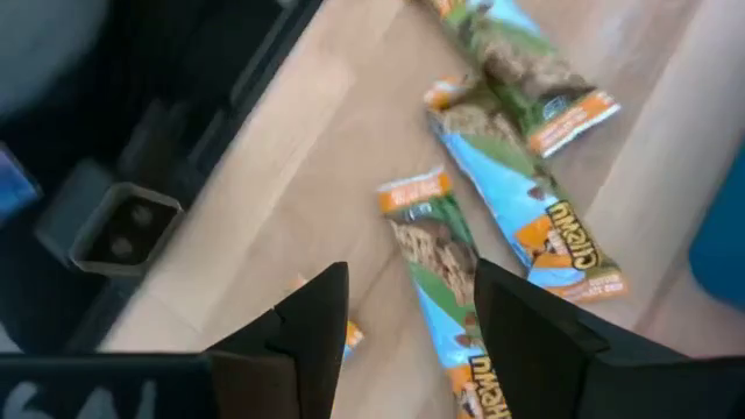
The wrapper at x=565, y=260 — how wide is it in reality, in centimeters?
approximately 3.4 cm

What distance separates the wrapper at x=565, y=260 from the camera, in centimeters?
approximately 17.9 cm

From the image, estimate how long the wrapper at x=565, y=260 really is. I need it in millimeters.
approximately 137 mm

